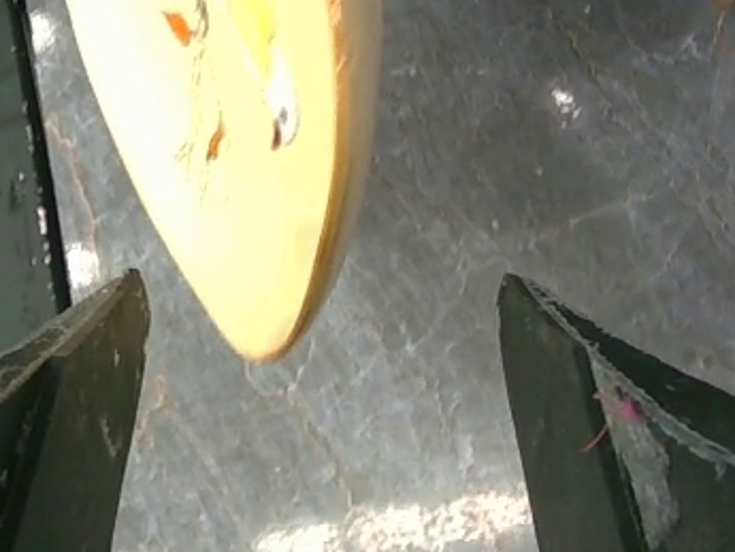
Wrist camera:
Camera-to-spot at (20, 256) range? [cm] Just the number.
39.2
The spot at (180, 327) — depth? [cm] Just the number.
36.2
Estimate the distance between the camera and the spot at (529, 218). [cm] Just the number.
31.3
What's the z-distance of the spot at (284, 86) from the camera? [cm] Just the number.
18.1
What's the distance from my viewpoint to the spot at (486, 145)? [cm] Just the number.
31.8
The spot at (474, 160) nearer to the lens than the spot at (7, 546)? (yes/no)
No
